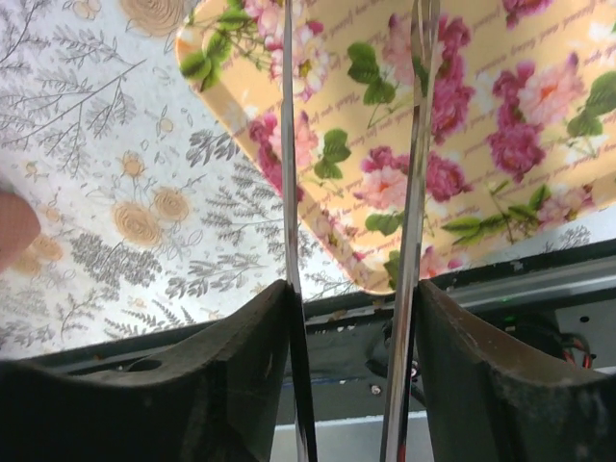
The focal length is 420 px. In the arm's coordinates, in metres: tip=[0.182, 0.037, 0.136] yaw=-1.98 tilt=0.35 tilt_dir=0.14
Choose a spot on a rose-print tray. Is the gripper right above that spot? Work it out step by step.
Rose-print tray: pixel (595, 96)
Going straight down, the gripper lands at: (393, 151)
Gap right in the picture ≈ 0.106 m
Gap up in the picture ≈ 0.036 m
Picture right, in the arm's axes = (cos(yaw), sin(yaw)) = (cos(-1.98), sin(-1.98)) = (-0.398, -0.917)
Picture up, in the arm's axes = (-sin(yaw), cos(yaw)) = (0.917, -0.398)
Move = gap right × picture right + gap up × picture up = 0.106 × (-0.398, -0.917) + 0.036 × (0.917, -0.398) = (-0.009, -0.112) m
New position = tip + move = (0.182, 0.037) + (-0.009, -0.112) = (0.173, -0.075) m
Length of the move = √((-0.009)² + (-0.112)²) = 0.112 m
Lined up (within 0.02 m)? 0.112 ≥ 0.02, so no
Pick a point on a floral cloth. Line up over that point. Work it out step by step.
Floral cloth: pixel (79, 127)
Going straight down, the gripper lands at: (393, 151)
Gap right in the picture ≈ -0.224 m
Gap up in the picture ≈ 0.003 m
Picture right, in the arm's axes = (cos(yaw), sin(yaw)) = (cos(-1.98), sin(-1.98)) = (-0.398, -0.917)
Picture up, in the arm's axes = (-sin(yaw), cos(yaw)) = (0.917, -0.398)
Move = gap right × picture right + gap up × picture up = -0.224 × (-0.398, -0.917) + 0.003 × (0.917, -0.398) = (0.092, 0.204) m
New position = tip + move = (0.182, 0.037) + (0.092, 0.204) = (0.274, 0.241) m
Length of the move = √(0.092² + 0.204²) = 0.224 m
Already lined up (within 0.02 m)? 0.224 ≥ 0.02, so no
